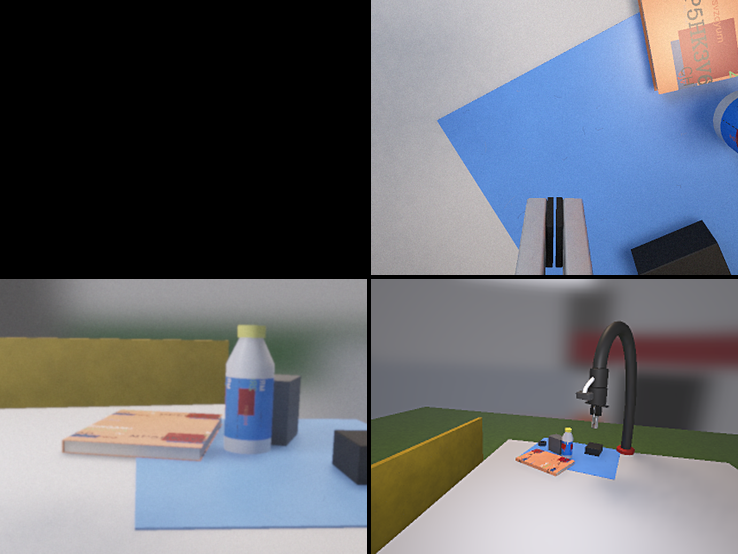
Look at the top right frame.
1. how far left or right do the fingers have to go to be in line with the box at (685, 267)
0.109 m to the right.
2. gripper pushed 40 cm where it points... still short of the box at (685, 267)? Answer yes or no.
no
